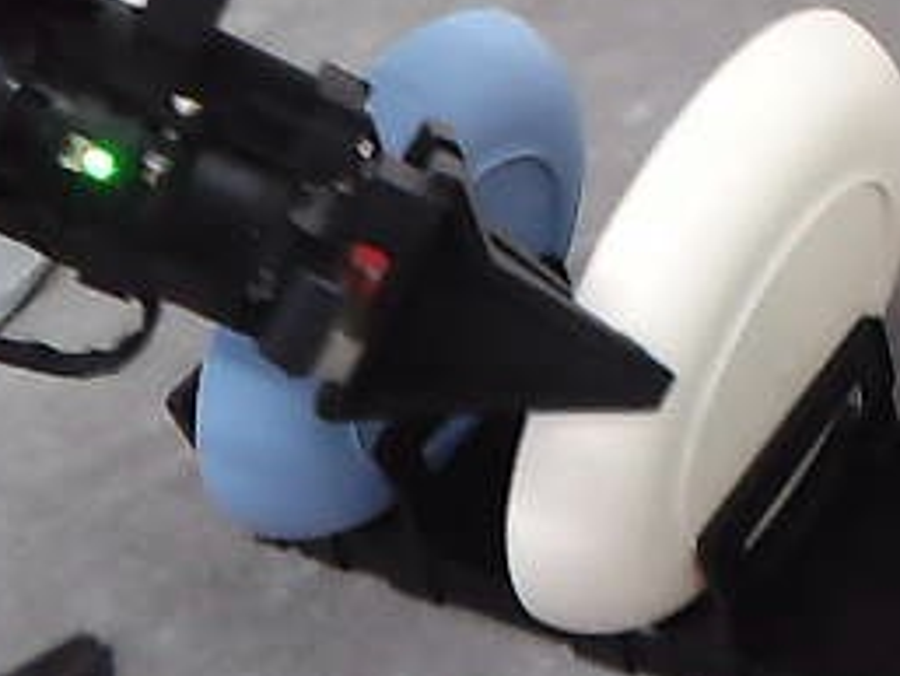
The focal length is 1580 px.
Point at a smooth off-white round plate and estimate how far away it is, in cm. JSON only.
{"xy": [758, 229], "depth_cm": 41.6}
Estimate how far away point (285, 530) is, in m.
0.548
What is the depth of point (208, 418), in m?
0.494
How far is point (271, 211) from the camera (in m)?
0.366
